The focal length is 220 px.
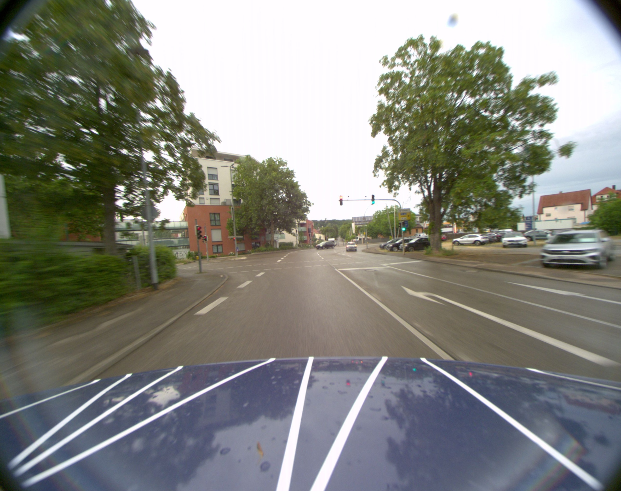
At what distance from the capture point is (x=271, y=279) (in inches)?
417

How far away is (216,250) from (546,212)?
86.6m

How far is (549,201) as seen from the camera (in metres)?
62.0

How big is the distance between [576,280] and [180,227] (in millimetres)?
43022

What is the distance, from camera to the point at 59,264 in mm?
4508

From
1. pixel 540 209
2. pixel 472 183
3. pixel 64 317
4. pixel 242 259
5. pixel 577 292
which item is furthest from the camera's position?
pixel 540 209

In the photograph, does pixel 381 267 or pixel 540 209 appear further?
pixel 540 209

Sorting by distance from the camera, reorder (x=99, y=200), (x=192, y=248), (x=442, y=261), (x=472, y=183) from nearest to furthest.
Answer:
(x=99, y=200) < (x=472, y=183) < (x=442, y=261) < (x=192, y=248)

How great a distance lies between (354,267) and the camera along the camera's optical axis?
14.5 m

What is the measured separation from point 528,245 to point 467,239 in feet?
22.6

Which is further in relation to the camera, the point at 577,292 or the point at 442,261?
the point at 442,261

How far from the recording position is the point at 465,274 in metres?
10.3

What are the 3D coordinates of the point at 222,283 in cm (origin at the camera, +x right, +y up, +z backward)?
(-388, -155, -947)

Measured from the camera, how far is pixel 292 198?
36116 mm

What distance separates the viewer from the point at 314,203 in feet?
126

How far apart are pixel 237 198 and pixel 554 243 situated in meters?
38.9

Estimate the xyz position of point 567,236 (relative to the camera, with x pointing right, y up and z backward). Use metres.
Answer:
(12.24, 0.56, -10.45)

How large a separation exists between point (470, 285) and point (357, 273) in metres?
5.05

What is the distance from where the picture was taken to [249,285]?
29.7ft

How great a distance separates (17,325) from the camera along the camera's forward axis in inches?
157

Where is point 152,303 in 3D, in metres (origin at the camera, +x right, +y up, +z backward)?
(-4.84, -1.67, -6.60)

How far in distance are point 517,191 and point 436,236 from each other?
5884 mm

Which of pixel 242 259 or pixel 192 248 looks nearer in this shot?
pixel 242 259
